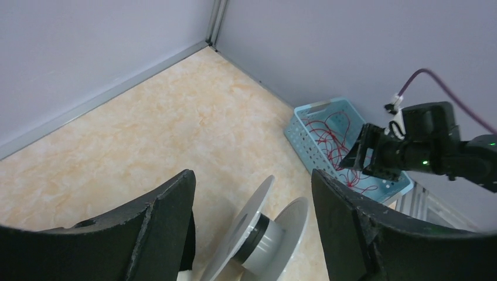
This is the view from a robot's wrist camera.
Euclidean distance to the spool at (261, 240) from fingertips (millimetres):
243
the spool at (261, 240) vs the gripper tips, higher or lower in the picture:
lower
